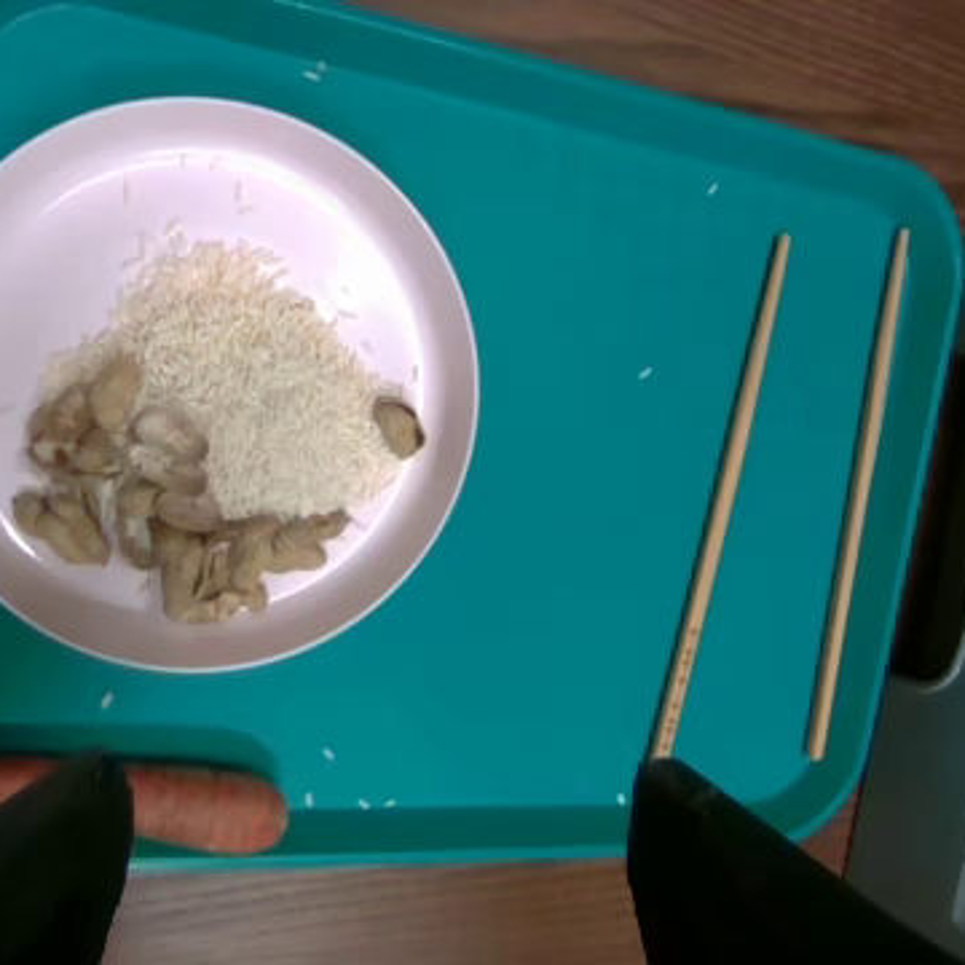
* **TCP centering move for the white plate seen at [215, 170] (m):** 0.055 to the left and 0.039 up
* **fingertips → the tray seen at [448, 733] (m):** 0.263
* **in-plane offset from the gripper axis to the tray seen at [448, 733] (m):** 0.027 to the right and 0.170 down
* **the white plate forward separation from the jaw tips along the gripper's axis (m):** 0.231
